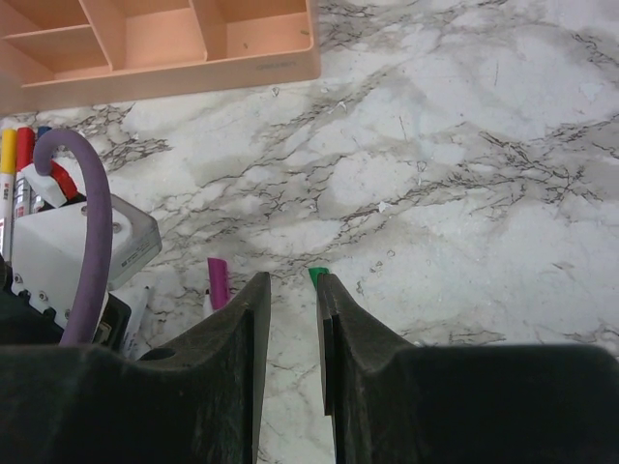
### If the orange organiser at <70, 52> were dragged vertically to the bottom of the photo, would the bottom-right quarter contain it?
no

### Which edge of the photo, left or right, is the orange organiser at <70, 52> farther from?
right

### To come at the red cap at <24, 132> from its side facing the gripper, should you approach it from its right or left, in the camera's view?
right

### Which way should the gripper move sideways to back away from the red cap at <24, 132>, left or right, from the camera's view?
right

